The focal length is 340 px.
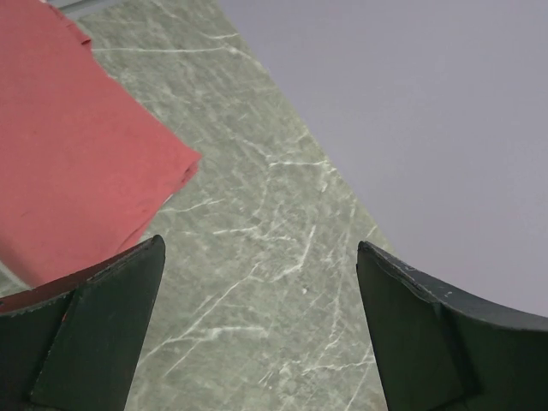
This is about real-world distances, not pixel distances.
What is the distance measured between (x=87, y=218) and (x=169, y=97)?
243 mm

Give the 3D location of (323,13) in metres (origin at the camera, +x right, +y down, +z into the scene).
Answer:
(0.082, -0.316, 0.539)

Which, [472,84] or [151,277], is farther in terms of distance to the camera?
[472,84]

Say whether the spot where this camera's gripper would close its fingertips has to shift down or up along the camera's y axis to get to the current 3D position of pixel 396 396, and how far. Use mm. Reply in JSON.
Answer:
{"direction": "down", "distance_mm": 40}

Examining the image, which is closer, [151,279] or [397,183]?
[151,279]

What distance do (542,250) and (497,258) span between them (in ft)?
0.266

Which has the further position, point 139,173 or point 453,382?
point 139,173

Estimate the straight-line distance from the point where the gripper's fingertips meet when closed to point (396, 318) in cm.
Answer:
6.7

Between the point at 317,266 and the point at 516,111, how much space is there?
403 mm

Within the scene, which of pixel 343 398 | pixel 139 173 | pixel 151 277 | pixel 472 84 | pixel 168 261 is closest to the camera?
pixel 151 277

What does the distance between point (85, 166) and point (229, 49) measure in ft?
1.247

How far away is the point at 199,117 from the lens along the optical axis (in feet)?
1.649

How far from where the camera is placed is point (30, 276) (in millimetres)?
262

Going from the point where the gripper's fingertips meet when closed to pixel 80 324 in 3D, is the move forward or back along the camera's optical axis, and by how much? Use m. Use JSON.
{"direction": "back", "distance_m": 0.064}

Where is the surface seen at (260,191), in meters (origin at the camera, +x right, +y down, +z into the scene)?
(-0.020, -0.027, 0.552)

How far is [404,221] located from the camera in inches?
29.62

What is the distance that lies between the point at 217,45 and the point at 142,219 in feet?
1.230

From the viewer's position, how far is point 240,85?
585 millimetres

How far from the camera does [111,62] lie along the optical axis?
1.394ft

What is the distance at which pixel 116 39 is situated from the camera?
1.438 ft

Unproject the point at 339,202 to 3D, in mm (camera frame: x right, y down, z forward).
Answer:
(141, -11, 707)

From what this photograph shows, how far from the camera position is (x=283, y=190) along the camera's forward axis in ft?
1.947

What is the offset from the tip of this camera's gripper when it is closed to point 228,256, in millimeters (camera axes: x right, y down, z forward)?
(-57, 51, 325)

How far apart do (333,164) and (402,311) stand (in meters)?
0.650

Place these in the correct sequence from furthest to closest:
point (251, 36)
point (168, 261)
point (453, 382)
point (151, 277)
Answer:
point (251, 36) → point (168, 261) → point (151, 277) → point (453, 382)

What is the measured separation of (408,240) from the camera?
2.578 feet

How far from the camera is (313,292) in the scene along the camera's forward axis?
0.579 meters
